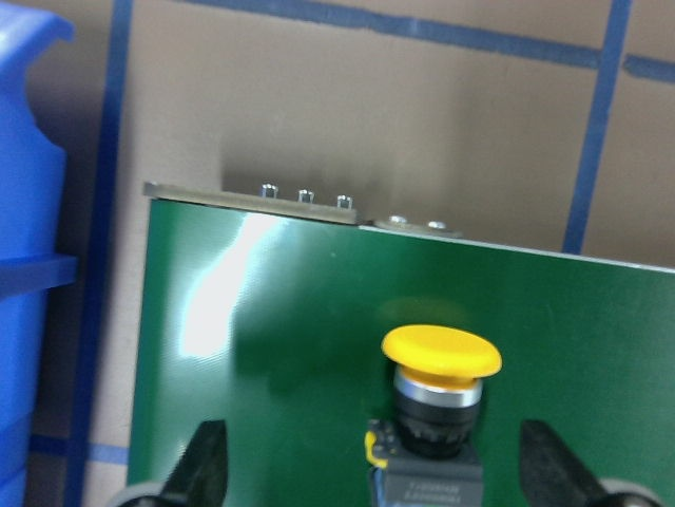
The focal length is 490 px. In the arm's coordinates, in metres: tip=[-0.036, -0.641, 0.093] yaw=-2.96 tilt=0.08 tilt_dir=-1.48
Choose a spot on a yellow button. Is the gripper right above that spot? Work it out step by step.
Yellow button: at (439, 351)
Spot straight below the gripper: (372, 401)
Offset right in the image ≈ 0.024 m
Offset up in the image ≈ 0.022 m
Image right, in the arm's axes = (cos(yaw), sin(yaw)) = (cos(-2.96), sin(-2.96)) = (-0.984, -0.181)
Image up, in the arm's axes = (-sin(yaw), cos(yaw)) = (0.181, -0.984)
Move = offset right × image right + offset up × image up = 0.024 × (-0.984, -0.181) + 0.022 × (0.181, -0.984) = (-0.020, -0.026) m
Goal = tip + move = (-0.036, -0.641) + (-0.020, -0.026) = (-0.056, -0.667) m
Length of the move = √((-0.020)² + (-0.026)²) = 0.033 m
Lined up (within 0.02 m)? 0.033 ≥ 0.02, so no
